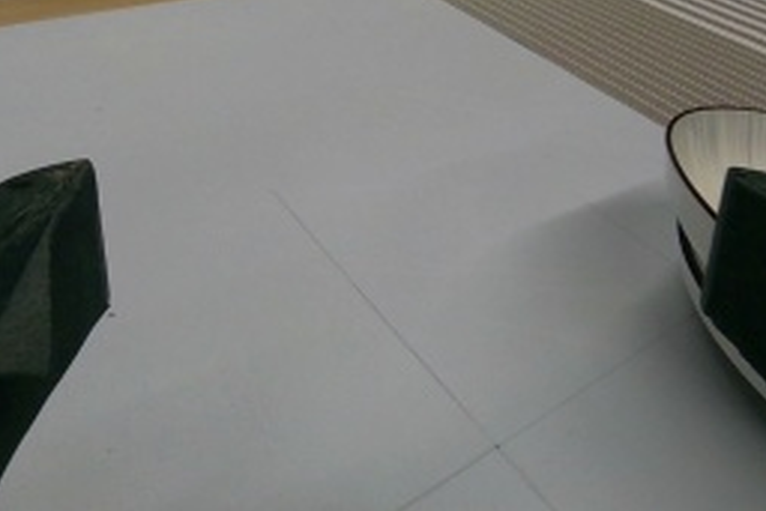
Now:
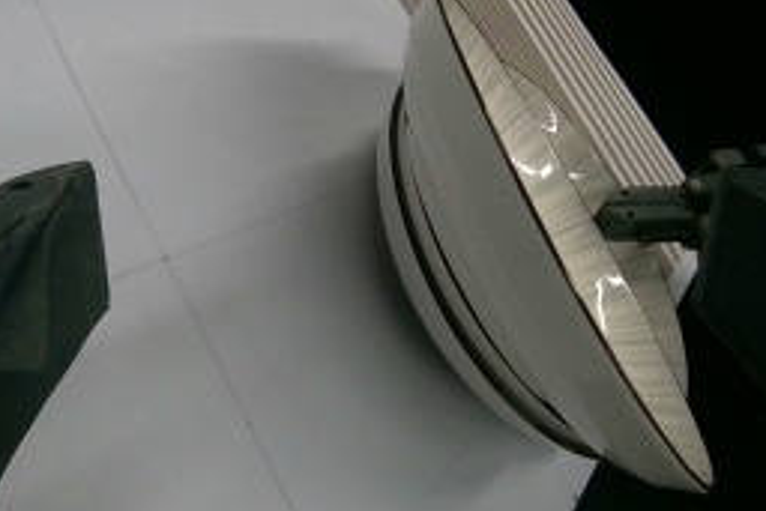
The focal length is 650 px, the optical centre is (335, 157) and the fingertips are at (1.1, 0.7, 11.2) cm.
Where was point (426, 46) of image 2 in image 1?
[666, 166]
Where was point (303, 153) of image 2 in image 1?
[610, 306]
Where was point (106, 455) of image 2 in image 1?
out of view
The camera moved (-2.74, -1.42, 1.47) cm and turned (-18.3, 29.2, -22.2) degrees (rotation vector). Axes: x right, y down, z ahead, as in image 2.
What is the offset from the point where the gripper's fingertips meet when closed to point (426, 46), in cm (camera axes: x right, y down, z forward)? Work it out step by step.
In image 1: (666, 166)
Lens distortion: small
Corrected for the turn = (666, 166) rotated by (18.3, -29.2, 22.2) degrees = (332, 18)
Shift in x = 332 − 426 = -94 px
Pixels from centre = 332 − 335 = -3 px
Depth = (focal length × move right − pixels from centre × move ahead) ÷ shift = (650 × (-2.74) − (-3) × 1.47) ÷ (-94) = (-1781 − (-4.41)) ÷ (-94) = -1776.59 ÷ (-94) = 18.9 cm
Right of the camera = (x − centre x) × depth ÷ focal length = (426 − 335) × 18.9 ÷ 650 = 2.6 cm
Down from the camera = (y − centre y) × depth ÷ focal length = (46 − 157) × 18.9 ÷ 650 = -3.2 cm
Offset = (right, down, depth) − fingertips = (2.6, -3.2, 18.9) − (1.1, 0.7, 11.2) = (1.5, -3.9, 7.7) cm
Is that point where the fingertips would close? no
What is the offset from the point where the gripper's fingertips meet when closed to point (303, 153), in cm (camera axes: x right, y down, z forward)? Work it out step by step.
In image 1: (610, 306)
Lens distortion: small
Corrected for the turn = (610, 306) rotated by (18.3, -29.2, 22.2) degrees = (236, 116)
Shift in x = 236 − 303 = -67 px
Pixels from centre = 236 − 335 = -99 px
Depth = (focal length × move right − pixels from centre × move ahead) ÷ shift = (650 × (-2.74) − (-99) × 1.47) ÷ (-67) = (-1781 − (-145.53)) ÷ (-67) = -1635.47 ÷ (-67) = 24.4 cm
Right of the camera = (x − centre x) × depth ÷ focal length = (303 − 335) × 24.4 ÷ 650 = -1.2 cm
Down from the camera = (y − centre y) × depth ÷ focal length = (153 − 157) × 24.4 ÷ 650 = -0.2 cm
Offset = (right, down, depth) − fingertips = (-1.2, -0.2, 24.4) − (1.1, 0.7, 11.2) = (-2.3, -0.9, 13.2) cm
Is that point where the fingertips would close? no
